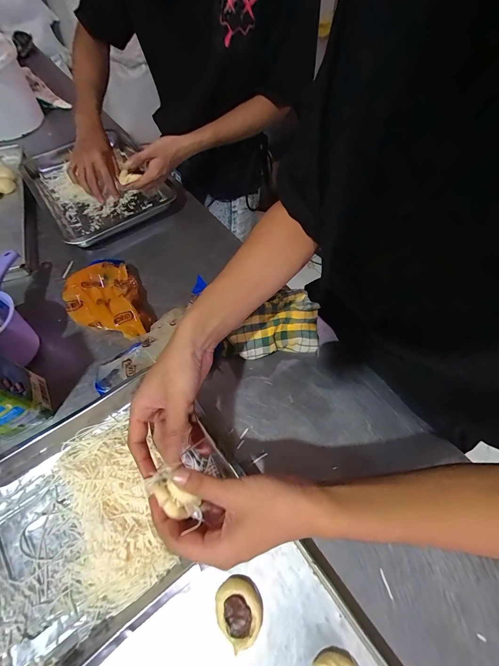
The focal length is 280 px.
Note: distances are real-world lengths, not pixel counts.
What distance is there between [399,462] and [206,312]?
338 millimetres

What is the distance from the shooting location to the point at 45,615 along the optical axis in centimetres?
32.3

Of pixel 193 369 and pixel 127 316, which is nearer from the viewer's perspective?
pixel 193 369

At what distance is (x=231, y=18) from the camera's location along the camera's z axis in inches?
19.88

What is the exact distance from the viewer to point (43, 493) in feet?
1.237

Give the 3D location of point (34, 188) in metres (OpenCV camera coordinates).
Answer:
(-0.489, -0.329, 0.648)

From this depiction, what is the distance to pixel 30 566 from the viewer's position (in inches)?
13.54

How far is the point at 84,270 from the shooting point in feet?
1.686

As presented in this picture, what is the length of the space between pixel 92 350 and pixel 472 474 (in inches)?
21.20

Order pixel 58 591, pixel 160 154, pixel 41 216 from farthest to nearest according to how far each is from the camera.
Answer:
pixel 41 216 → pixel 160 154 → pixel 58 591

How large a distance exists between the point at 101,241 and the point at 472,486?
0.713 m

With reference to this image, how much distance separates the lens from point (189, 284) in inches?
22.21

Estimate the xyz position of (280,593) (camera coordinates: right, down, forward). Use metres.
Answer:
(0.037, 0.306, 0.335)

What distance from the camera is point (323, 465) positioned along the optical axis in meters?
0.401

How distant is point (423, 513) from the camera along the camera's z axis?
0.786 ft

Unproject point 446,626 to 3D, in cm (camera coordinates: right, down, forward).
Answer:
(21.8, 32.4, 31.5)

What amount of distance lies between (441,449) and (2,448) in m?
0.630

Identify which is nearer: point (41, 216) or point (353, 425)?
point (353, 425)

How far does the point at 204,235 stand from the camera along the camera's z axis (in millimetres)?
646

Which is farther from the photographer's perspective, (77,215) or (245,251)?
(77,215)

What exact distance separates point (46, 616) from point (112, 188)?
0.752 meters

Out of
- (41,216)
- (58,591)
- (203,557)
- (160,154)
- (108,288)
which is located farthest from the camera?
(41,216)

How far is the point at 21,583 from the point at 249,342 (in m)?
0.406
